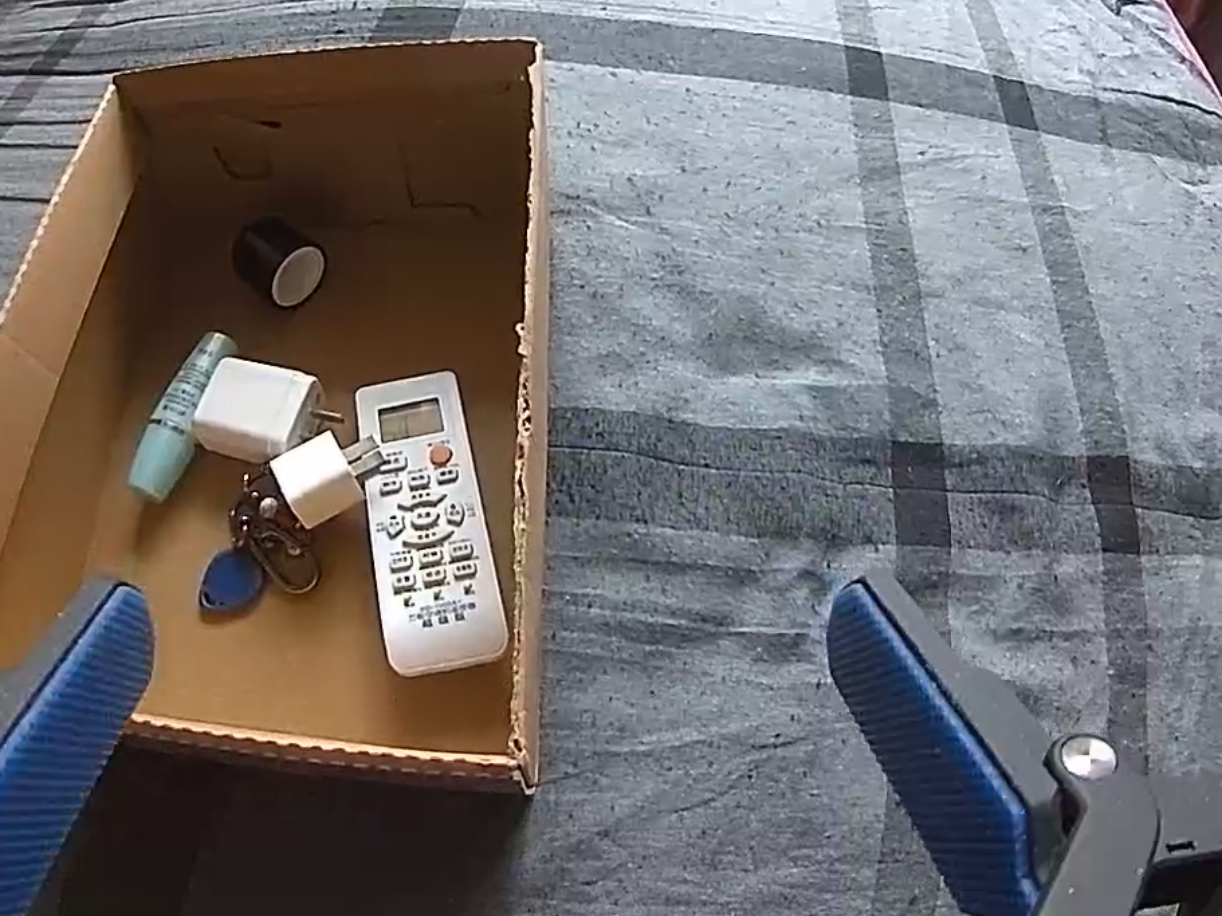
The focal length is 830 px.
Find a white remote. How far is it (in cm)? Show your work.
Pixel: (440, 602)
Opposite edges: (370, 535), (482, 513)
Size in pixels = √((482 − 370)² + (535 − 513)²) = 114 px
Actual size ≈ 4.6 cm
Distance from the camera = focal length × actual size / size in pixels = 830 × 4.6 / 114 = 33.5 cm
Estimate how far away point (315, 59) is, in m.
0.36
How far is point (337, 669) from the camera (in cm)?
31.7
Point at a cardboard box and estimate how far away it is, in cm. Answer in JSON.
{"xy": [411, 154], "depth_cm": 40.9}
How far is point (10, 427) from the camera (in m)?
0.29
